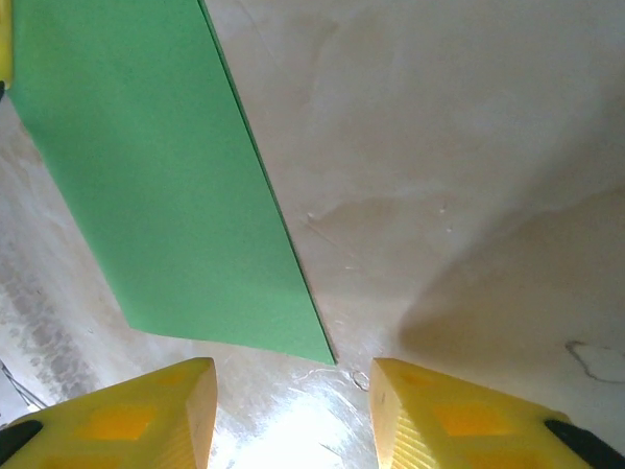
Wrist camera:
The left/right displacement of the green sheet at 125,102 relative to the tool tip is 43 millimeters to the left.
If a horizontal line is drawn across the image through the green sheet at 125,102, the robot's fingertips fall below it.
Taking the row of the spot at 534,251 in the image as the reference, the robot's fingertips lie below it.
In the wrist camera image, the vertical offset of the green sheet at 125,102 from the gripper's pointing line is 55 millimeters up.
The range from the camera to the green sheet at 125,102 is 104 millimeters.
